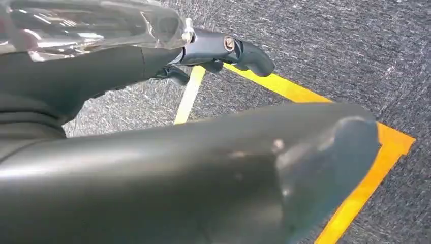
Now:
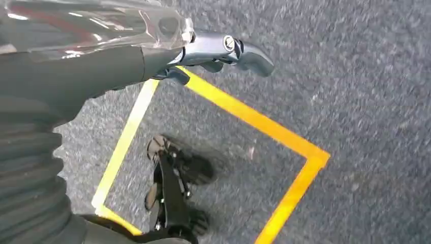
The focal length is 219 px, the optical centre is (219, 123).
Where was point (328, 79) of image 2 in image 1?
[410, 43]
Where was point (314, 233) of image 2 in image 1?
[395, 232]
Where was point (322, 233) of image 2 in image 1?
[406, 234]
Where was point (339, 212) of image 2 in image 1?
[429, 210]
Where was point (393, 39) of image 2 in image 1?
out of view
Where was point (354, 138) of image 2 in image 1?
out of view
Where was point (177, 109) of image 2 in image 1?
[226, 97]
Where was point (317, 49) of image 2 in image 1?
[393, 7]
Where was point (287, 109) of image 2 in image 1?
[353, 86]
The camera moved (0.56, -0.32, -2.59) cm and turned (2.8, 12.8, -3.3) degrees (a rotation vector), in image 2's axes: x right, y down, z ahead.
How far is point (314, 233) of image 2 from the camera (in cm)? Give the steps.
Match in image 1: (395, 232)
Lens distortion: small
Without the rotation = (395, 232) rotated by (-2.8, -12.8, 3.3) degrees = (323, 238)
Shift in x = 323 - 314 = 9 px, too small to triangulate
Depth by eye: about 42.5 cm
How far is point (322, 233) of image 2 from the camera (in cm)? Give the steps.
Match in image 1: (406, 234)
Lens distortion: small
Without the rotation = (406, 234) rotated by (-2.8, -12.8, 3.3) degrees = (331, 239)
Shift in x = 331 - 322 = 9 px, too small to triangulate
Depth by eye: about 42.4 cm
